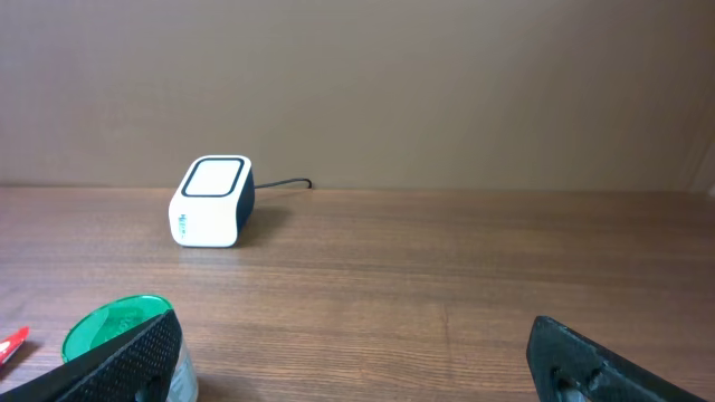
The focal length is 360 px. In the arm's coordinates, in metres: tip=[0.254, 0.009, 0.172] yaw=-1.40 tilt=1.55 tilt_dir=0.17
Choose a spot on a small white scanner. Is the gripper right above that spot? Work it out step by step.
Small white scanner: pixel (210, 201)
Spot straight below the gripper: below the picture
Gap right in the picture ≈ -0.189 m
Gap up in the picture ≈ 0.347 m
Picture right, in the arm's axes = (cos(yaw), sin(yaw)) = (cos(-1.40), sin(-1.40)) = (0.170, -0.985)
Picture up, in the arm's axes = (-sin(yaw), cos(yaw)) = (0.985, 0.170)
Move = gap right · picture right + gap up · picture up = -0.189 · (0.170, -0.985) + 0.347 · (0.985, 0.170) = (0.310, 0.245) m
Target = tip + move = (0.254, 0.009) + (0.310, 0.245) = (0.564, 0.254) m
Length of the move = √(0.310² + 0.245²) = 0.395 m
Lined up (within 0.02 m)? 0.395 ≥ 0.02, so no
